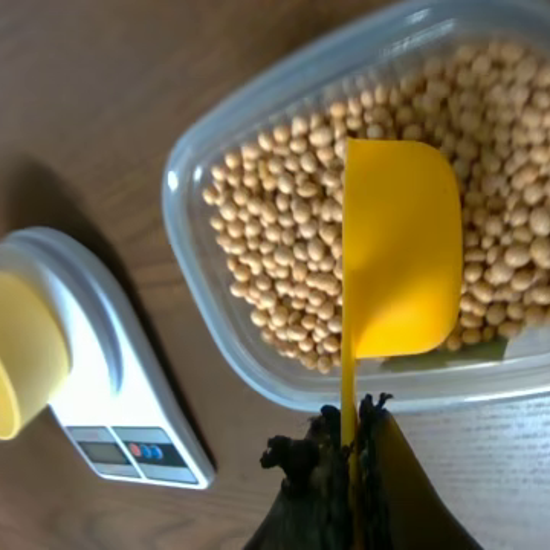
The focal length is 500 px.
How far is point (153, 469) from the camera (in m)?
0.389
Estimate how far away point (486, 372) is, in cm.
15.8
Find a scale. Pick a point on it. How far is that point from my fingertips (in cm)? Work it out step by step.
Where the fingertips would meet: pixel (336, 454), depth: about 9.5 cm
Scale: pixel (122, 422), depth: about 37.5 cm
Forward = object depth - fingertip depth = 37.5 - 9.5 = 28.0 cm
Right of the fingertips: about -16.3 cm
Down from the fingertips: about 7.9 cm
Straight-line distance = sqrt(forward^2 + right^2 + down^2) = sqrt(28.0^2 + (-16.3)^2 + 7.9^2) = 33.3 cm
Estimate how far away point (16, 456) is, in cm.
57.0
